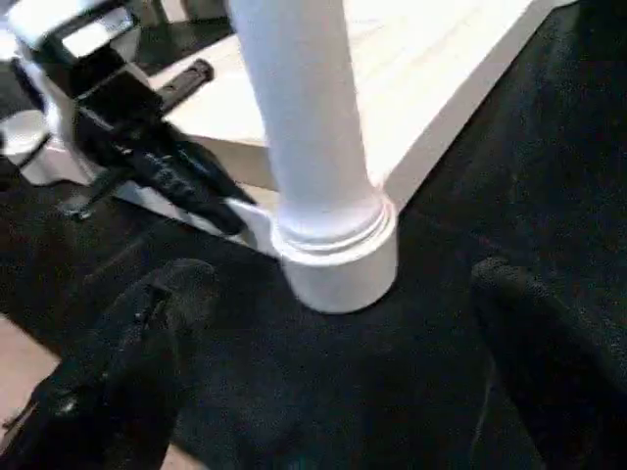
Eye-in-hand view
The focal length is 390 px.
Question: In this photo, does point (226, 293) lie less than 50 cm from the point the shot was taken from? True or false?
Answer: True

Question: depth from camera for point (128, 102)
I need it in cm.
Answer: 22.7 cm

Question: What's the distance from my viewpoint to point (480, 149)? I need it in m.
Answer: 0.291 m

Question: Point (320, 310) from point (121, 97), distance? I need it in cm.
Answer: 16.9 cm

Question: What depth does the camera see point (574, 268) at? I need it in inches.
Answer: 7.8 in

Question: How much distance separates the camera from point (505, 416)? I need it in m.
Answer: 0.151 m

